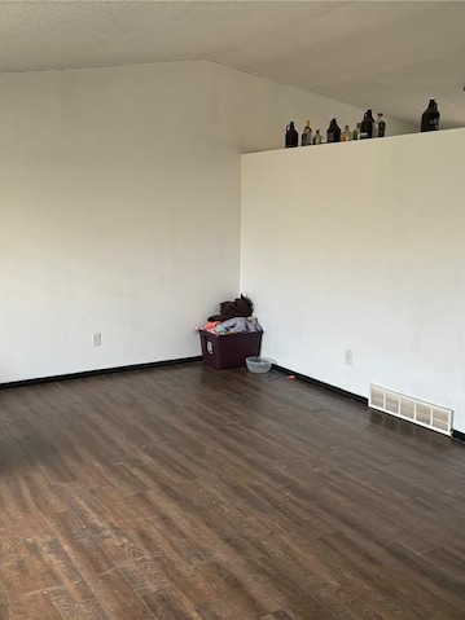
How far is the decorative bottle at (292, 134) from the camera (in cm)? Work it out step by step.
Endpoints: (291, 121), (291, 147)
Actual size ≈ 23.6 cm
Apparent size = 147 - 121 = 26 px
Focal length ≈ 590 px
Depth = focal length × actual size / apparent size = 590 × 23.6 / 26 = 535.5 cm
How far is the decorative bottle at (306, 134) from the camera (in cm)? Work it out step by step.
Endpoints: (306, 119), (306, 146)
Actual size ≈ 22.5 cm
Apparent size = 146 - 119 = 27 px
Depth = focal length × actual size / apparent size = 590 × 22.5 / 27 = 491.7 cm
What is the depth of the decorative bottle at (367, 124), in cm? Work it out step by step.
Endpoints: (368, 109), (367, 138)
Actual size ≈ 22.4 cm
Apparent size = √((368 - 367)² + (138 - 109)²) = 29 px
Depth = focal length × actual size / apparent size = 590 × 22.4 / 29 = 455.7 cm
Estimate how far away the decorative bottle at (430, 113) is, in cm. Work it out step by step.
Endpoints: (431, 98), (430, 131)
Actual size ≈ 22.5 cm
Apparent size = √((431 - 430)² + (131 - 98)²) = 33 px
Depth = focal length × actual size / apparent size = 590 × 22.5 / 33 = 402.3 cm
